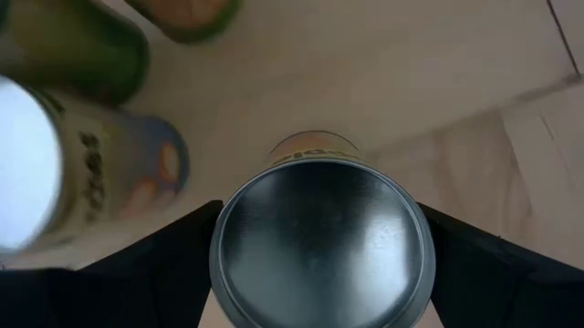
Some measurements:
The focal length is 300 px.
Prompt: How far forward of the tool tip is the green can at <74, 48>, along the tool axis?
(A) 62 mm (B) 233 mm (C) 150 mm (D) 96 mm
Response: (A)

Prompt: What's the distance between the gripper's fingertips and the round shiny-topped can at <323, 259>? Report lengths in mm.
Response: 22 mm

Prompt: Please report the left/right offset of the green can at <74, 48> from the gripper.
(A) 121 mm to the left (B) 121 mm to the right
Response: (A)

